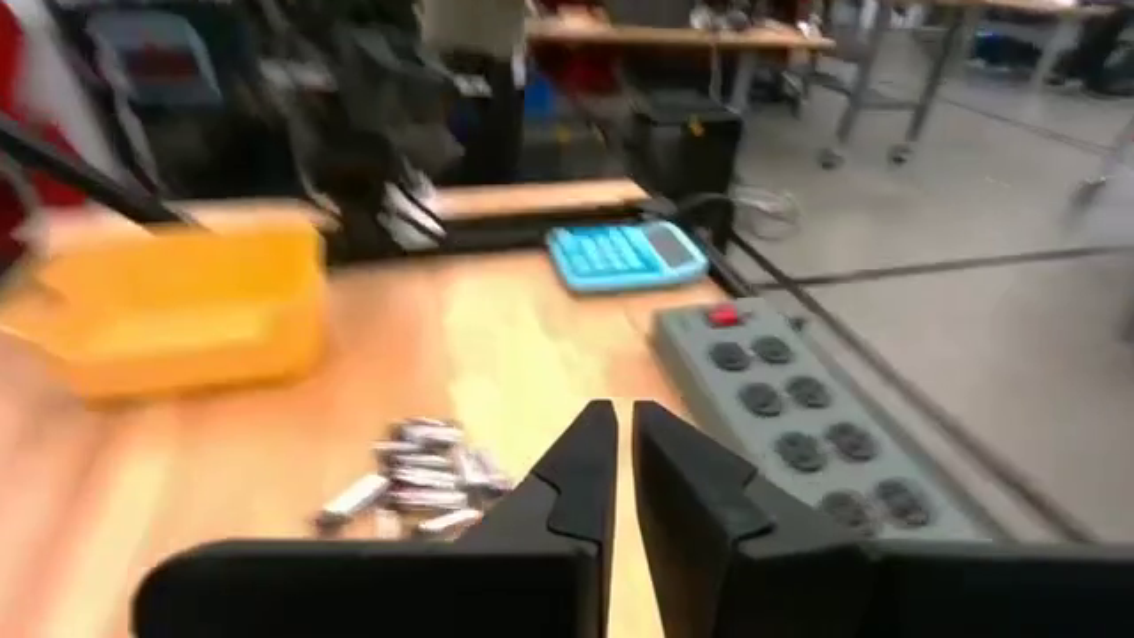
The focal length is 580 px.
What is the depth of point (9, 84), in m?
1.464
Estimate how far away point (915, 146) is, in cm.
358.2
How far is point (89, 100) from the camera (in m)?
1.759
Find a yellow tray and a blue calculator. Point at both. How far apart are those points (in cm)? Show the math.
Yellow tray: pixel (174, 311), depth ≈ 52.1 cm
Blue calculator: pixel (612, 257), depth ≈ 60.4 cm
Difference across the image ≈ 41.0 cm
Depth difference = 60.4 − 52.1 = 8.3 cm
Distance = √(difference across the image² + depth difference²) = √(41.0² + 8.3²) = 41.8 cm
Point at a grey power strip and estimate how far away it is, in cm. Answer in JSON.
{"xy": [769, 401], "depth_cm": 40.7}
